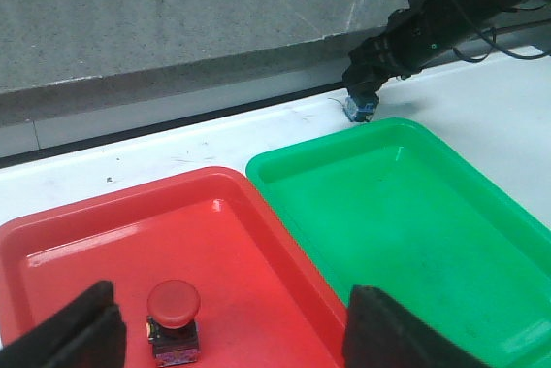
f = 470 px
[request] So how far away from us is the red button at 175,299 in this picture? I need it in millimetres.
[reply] Approx. 344 millimetres.
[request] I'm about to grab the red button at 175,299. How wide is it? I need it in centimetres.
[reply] Approx. 3.6 centimetres.
